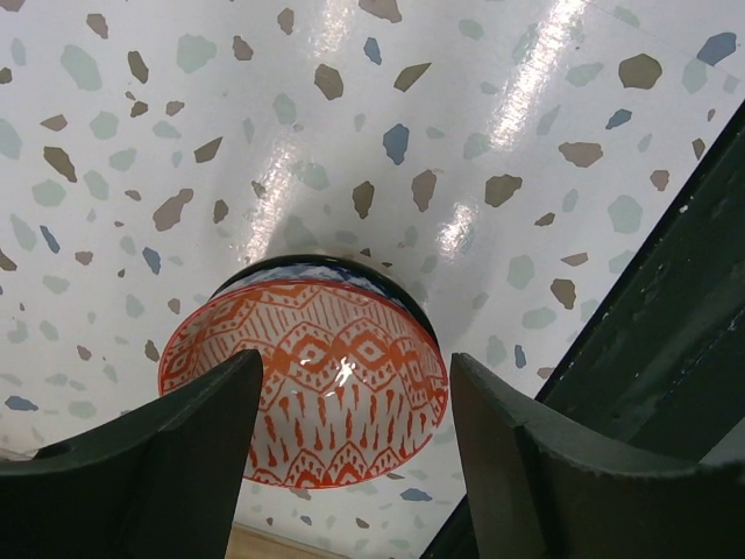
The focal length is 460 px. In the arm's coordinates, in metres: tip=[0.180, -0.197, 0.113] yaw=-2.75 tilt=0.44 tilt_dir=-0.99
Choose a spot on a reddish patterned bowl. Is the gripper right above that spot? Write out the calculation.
Reddish patterned bowl: pixel (355, 390)
Where the gripper would land: (379, 252)
Error right in the picture: about -0.008 m
Error up in the picture: about -0.061 m
Picture right, in the arm's axes = (cos(yaw), sin(yaw)) = (cos(-2.75), sin(-2.75)) = (-0.924, -0.382)
Picture up, in the arm's axes = (-sin(yaw), cos(yaw)) = (0.382, -0.924)
Move = error right * picture right + error up * picture up = -0.008 * (-0.924, -0.382) + (-0.061) * (0.382, -0.924) = (-0.016, 0.059) m
Target = tip + move = (0.180, -0.197) + (-0.016, 0.059) = (0.164, -0.138) m
Length of the move = sqrt((-0.016)^2 + 0.059^2) = 0.061 m
Lined up (within 0.02 m)? 0.061 >= 0.02, so no
